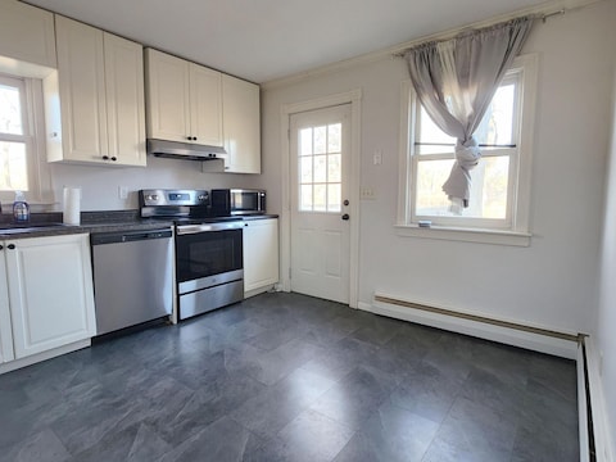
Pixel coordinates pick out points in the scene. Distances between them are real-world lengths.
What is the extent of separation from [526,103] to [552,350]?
1.75 metres

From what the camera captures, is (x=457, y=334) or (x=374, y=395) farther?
(x=457, y=334)

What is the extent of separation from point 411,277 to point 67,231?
8.89 feet

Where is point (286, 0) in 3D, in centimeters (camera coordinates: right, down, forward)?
(-14, -152, 229)

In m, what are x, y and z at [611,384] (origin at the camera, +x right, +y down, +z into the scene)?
(1.26, 0.64, 1.44)

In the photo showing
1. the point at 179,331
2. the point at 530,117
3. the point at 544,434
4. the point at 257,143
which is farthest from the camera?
the point at 257,143

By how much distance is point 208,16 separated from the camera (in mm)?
2485

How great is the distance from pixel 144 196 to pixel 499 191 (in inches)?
121

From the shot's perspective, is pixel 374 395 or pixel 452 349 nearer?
pixel 374 395

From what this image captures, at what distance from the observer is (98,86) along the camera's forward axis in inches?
106

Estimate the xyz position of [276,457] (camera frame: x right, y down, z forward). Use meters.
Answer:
(-0.14, 1.00, 1.54)

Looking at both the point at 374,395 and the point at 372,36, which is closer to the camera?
the point at 374,395

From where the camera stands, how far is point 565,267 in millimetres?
2403

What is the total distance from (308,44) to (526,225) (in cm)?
226

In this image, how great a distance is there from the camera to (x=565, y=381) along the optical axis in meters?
2.12

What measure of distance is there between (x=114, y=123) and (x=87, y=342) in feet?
5.63

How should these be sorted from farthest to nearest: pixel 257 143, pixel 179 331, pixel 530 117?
1. pixel 257 143
2. pixel 179 331
3. pixel 530 117

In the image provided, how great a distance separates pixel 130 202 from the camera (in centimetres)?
328

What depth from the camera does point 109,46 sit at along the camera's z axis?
273 cm

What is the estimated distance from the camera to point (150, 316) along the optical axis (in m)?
2.90

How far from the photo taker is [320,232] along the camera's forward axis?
3.74 metres

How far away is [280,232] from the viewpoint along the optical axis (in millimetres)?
4043

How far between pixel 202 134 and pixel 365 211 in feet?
5.83
